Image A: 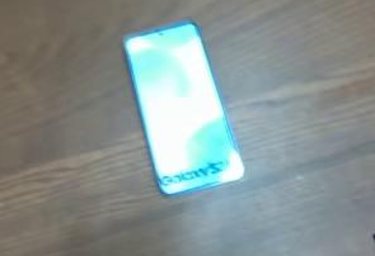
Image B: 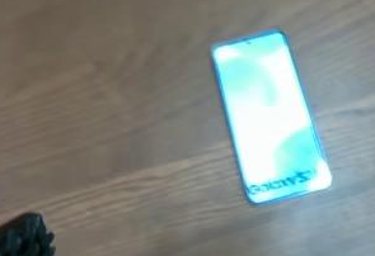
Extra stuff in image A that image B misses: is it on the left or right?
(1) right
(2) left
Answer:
(1) right
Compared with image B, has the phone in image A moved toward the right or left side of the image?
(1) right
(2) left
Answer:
(2) left
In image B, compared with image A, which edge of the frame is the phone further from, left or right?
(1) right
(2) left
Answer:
(2) left
